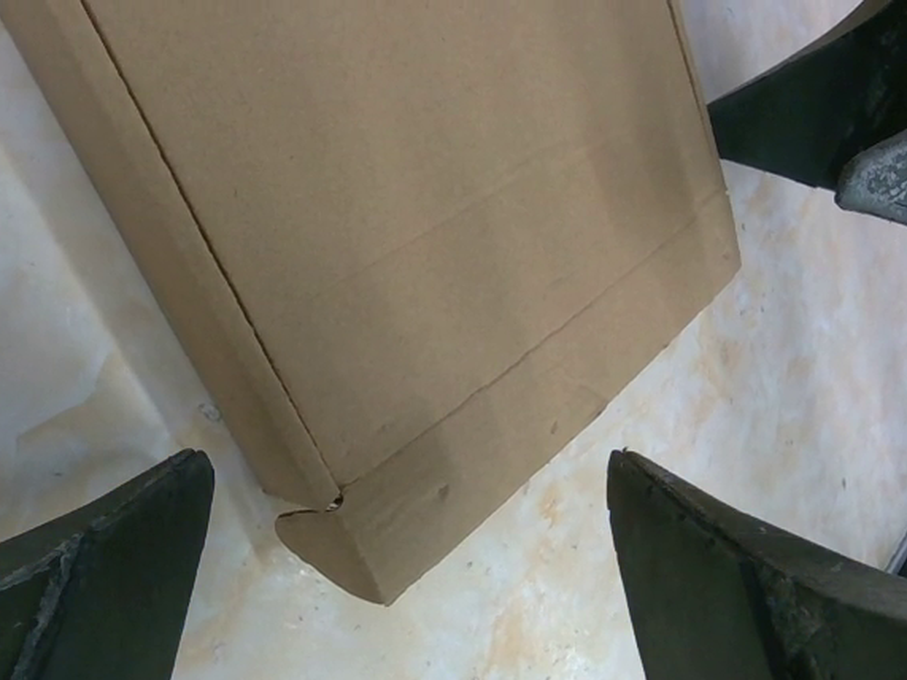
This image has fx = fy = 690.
Tell me whether the jaws would still fall short of the box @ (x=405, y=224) once pushed 4 cm along their axis.
(A) Yes (B) No
-> (A) Yes
Does the hand's line of travel pass the box at a distance of 4.4 cm or less?
(A) Yes (B) No
-> (A) Yes
